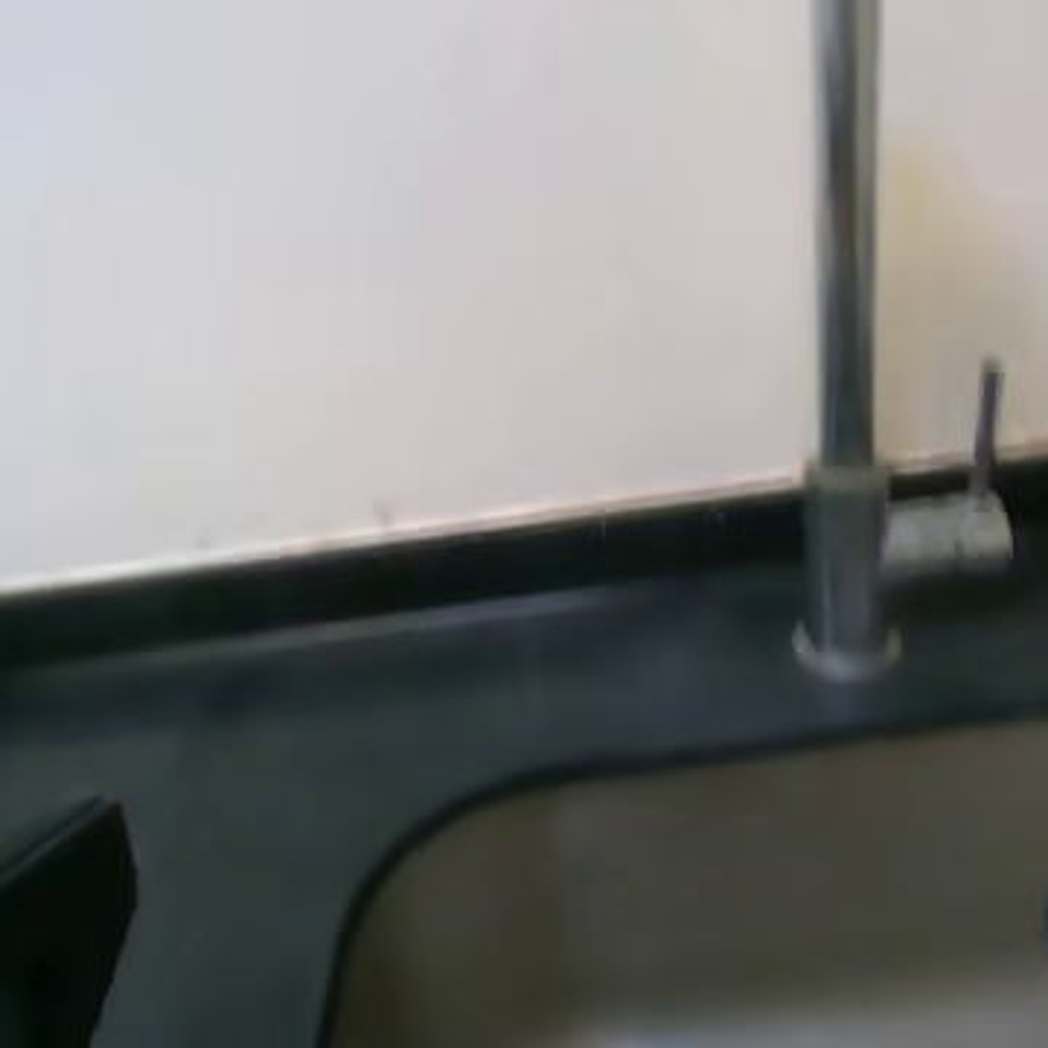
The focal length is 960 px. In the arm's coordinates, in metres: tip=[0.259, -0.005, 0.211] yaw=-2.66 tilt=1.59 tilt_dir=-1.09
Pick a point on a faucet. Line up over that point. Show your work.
Faucet: pixel (845, 321)
Going straight down, the gripper lands: below the picture
Gap right in the picture ≈ 0.086 m
Gap up in the picture ≈ 0.306 m
Picture right, in the arm's axes = (cos(yaw), sin(yaw)) = (cos(-2.66), sin(-2.66)) = (-0.886, -0.463)
Picture up, in the arm's axes = (-sin(yaw), cos(yaw)) = (0.463, -0.886)
Move = gap right × picture right + gap up × picture up = 0.086 × (-0.886, -0.463) + 0.306 × (0.463, -0.886) = (0.065, -0.311) m
New position = tip + move = (0.259, -0.005) + (0.065, -0.311) = (0.324, -0.316) m
Distance to move = √(0.065² + (-0.311)²) = 0.318 m
Lined up already (within 0.02 m)? 0.318 ≥ 0.02, so no
